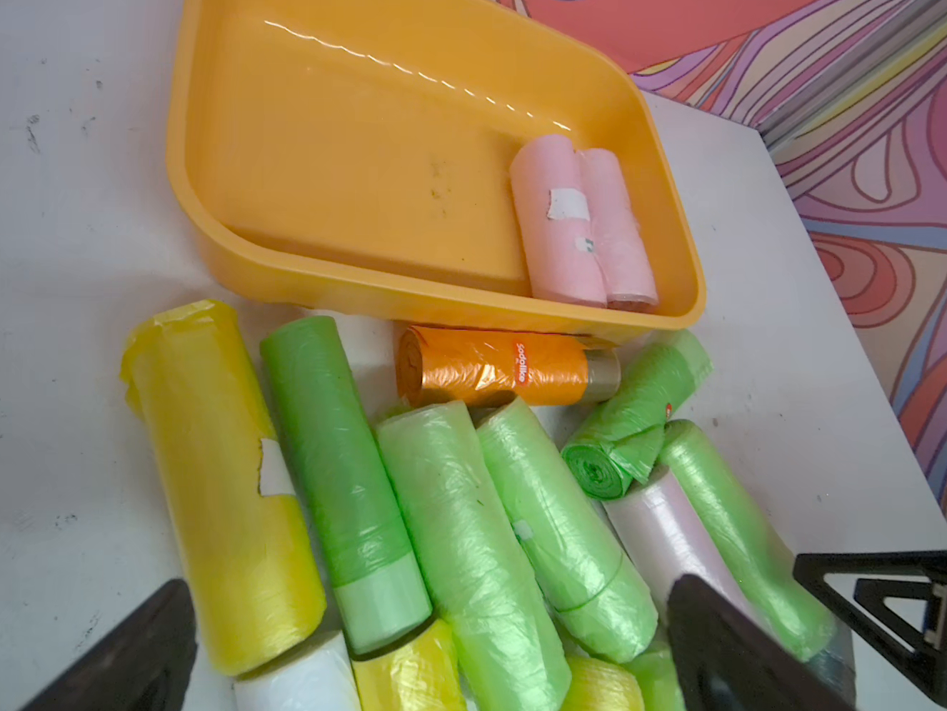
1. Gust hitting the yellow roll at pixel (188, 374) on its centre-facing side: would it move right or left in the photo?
left
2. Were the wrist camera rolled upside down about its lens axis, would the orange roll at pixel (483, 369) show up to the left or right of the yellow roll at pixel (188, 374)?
left
